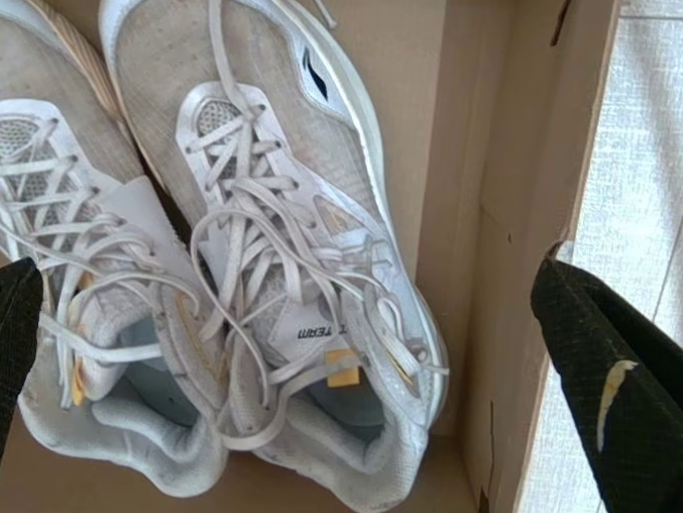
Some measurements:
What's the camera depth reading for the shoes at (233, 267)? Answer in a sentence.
From the viewpoint of this photo, the shoes at (233, 267) are 29.5 cm away.

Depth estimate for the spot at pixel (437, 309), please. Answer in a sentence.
Relative to the camera, the spot at pixel (437, 309) sits at a depth of 39.3 cm.

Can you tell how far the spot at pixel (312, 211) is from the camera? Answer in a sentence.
The z-distance from the camera to the spot at pixel (312, 211) is 31.0 cm.

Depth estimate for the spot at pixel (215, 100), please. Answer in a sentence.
The range from the camera to the spot at pixel (215, 100) is 30.1 cm.

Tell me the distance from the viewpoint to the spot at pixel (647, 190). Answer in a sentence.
As far as I can tell, the spot at pixel (647, 190) is 38.1 cm from the camera.

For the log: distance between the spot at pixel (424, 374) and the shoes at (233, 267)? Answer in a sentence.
distance from the spot at pixel (424, 374) to the shoes at (233, 267) is roughly 9.8 cm

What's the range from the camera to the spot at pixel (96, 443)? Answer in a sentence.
The photo places the spot at pixel (96, 443) at a depth of 29.3 cm.

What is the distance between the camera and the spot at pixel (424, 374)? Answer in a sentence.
Looking through the camera, the spot at pixel (424, 374) is about 29.8 cm away.

